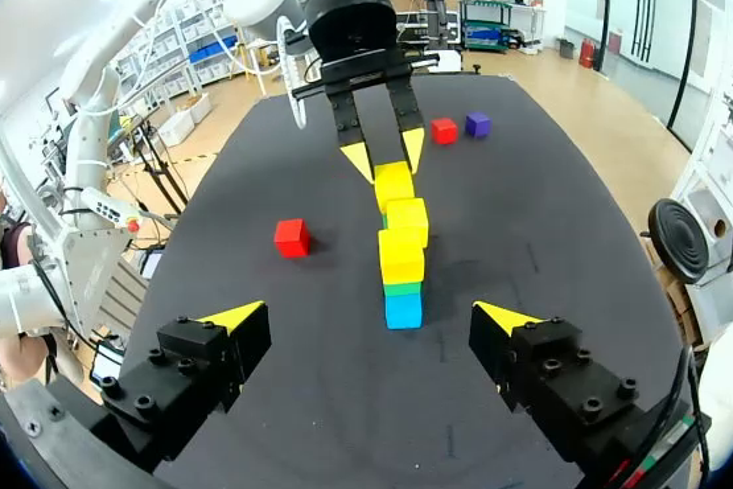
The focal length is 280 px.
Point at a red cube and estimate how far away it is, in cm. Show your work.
Position in the image: (289, 237)
Edges: (292, 220), (292, 257)
Apparent size = 257 - 220 = 37 px
Physical size ≈ 4.1 cm
Depth = focal length × physical size / apparent size = 280 × 4.1 / 37 = 31.0 cm
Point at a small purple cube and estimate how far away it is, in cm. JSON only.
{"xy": [478, 124], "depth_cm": 41.7}
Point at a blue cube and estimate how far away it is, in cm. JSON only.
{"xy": [402, 307], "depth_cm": 22.1}
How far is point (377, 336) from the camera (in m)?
0.234
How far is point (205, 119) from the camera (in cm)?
269.3
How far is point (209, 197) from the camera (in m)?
0.399
